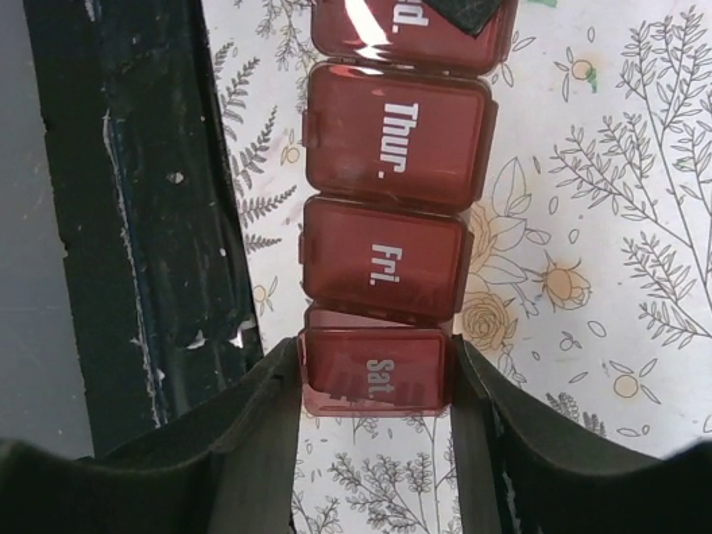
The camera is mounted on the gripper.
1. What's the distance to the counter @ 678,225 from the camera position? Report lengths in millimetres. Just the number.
201
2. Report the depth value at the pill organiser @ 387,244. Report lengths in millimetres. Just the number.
121
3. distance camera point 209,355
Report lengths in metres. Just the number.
0.294
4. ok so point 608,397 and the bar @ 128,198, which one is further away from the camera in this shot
bar @ 128,198
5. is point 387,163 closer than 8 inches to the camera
Yes.
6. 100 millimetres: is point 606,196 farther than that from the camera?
Yes.
